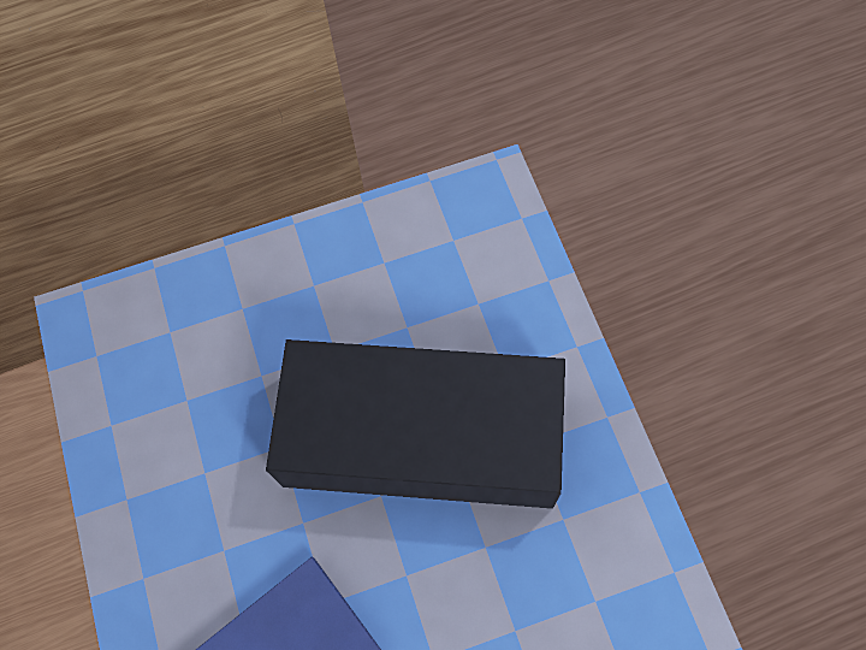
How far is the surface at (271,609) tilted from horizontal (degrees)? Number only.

0

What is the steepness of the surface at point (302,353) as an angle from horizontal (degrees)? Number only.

0

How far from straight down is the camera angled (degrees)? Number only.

21

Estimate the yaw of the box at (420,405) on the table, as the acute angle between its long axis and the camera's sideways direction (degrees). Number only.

5

